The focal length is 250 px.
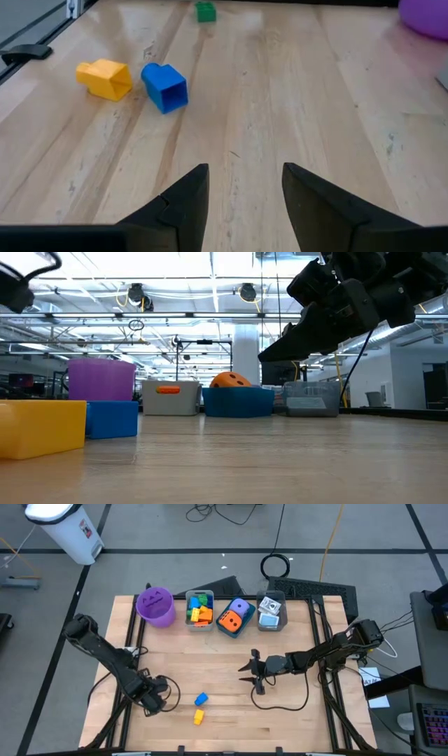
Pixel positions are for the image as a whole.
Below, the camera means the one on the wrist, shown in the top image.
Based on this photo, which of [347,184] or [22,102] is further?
[22,102]

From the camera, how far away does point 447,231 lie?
3.6cm

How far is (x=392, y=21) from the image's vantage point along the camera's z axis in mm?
441

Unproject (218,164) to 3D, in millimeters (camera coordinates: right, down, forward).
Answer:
(-5, 34, 224)

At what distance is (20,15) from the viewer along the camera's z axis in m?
0.466

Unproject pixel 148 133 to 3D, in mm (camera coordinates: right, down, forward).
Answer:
(-75, 7, 249)

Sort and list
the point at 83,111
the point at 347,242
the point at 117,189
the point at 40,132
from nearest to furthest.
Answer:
the point at 347,242, the point at 117,189, the point at 40,132, the point at 83,111

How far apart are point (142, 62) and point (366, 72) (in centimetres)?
29.6

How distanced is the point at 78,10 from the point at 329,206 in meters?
0.519

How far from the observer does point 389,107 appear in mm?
282

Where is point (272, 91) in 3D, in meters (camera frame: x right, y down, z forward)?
(0.057, -0.041, 0.299)

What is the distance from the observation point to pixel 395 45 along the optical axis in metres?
0.380

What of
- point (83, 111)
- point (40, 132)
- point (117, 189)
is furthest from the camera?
point (83, 111)

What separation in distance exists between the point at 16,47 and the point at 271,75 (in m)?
0.358

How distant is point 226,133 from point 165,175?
72mm

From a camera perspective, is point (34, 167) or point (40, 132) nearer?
point (34, 167)

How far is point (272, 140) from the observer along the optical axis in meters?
0.245

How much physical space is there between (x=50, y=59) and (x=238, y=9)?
0.322 metres

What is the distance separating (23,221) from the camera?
0.602 ft

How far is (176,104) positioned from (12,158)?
0.159 meters

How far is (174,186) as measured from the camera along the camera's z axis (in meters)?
0.080

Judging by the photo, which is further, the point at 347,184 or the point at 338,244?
the point at 347,184

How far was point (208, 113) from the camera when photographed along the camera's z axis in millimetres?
271
